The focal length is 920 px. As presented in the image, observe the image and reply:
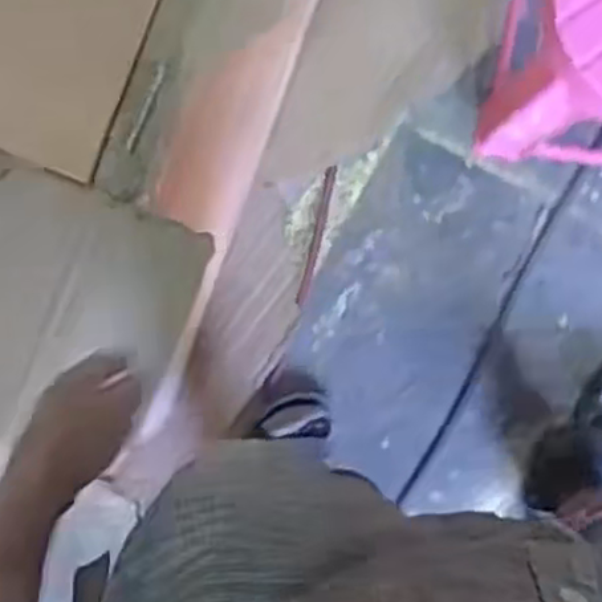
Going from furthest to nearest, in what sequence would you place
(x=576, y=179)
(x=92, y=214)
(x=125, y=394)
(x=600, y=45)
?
(x=576, y=179) > (x=600, y=45) > (x=92, y=214) > (x=125, y=394)

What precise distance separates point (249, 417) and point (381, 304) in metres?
0.22

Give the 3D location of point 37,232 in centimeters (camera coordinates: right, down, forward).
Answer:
(-21.8, -5.6, 74.4)

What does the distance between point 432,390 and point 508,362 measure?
3.95 inches

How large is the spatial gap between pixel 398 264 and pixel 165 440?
1.235 feet

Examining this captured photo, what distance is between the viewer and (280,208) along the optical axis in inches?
47.38

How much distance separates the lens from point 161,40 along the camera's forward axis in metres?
0.72

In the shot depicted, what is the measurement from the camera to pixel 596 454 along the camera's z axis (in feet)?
3.71

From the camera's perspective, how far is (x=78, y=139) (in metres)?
0.72

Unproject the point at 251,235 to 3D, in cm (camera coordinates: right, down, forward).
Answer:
(-6.7, -8.5, 120.3)

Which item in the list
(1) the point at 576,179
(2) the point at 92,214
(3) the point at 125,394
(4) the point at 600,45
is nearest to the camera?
(3) the point at 125,394

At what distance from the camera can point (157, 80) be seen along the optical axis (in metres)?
0.72

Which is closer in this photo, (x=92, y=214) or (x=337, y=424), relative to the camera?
(x=92, y=214)

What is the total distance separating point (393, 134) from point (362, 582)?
2.934 ft

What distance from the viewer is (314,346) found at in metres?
1.19

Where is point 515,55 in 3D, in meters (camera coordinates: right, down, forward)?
(0.244, -0.283, 1.093)

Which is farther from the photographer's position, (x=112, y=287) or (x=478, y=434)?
(x=478, y=434)

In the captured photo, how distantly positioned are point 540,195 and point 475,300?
0.495 feet

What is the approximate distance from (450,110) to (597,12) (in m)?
0.29

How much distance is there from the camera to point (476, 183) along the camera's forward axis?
46.72 inches

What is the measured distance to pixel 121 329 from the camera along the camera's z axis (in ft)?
2.44

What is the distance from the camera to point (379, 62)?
120.2 centimetres

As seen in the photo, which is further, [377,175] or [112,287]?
[377,175]
